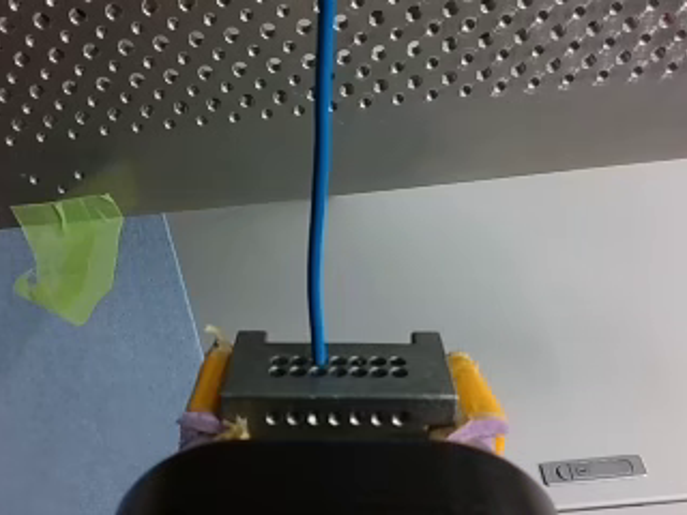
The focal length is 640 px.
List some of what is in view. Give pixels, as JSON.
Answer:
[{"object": "dark grey connector", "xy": [338, 385]}, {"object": "blue cable", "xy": [318, 215]}]

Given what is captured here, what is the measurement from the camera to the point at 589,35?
0.373 metres

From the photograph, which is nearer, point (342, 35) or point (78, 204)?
point (342, 35)

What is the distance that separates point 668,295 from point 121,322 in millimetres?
552

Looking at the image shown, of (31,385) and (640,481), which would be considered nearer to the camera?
(31,385)

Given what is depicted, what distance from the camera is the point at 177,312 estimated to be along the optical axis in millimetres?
573

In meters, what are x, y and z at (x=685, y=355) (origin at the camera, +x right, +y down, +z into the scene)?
(0.390, 0.112, 0.744)

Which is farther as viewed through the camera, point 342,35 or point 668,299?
point 668,299

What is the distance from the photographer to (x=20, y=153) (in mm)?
408

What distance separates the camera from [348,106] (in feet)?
1.296

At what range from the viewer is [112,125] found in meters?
0.397

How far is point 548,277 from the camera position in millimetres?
670

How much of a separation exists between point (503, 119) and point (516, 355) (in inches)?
15.62

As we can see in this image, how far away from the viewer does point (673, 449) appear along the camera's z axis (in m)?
0.766

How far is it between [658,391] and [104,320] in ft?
2.095

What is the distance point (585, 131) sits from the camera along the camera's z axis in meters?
0.417

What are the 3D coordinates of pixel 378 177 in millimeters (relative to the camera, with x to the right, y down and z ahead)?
(24, -54, 433)

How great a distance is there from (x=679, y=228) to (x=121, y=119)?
20.73 inches
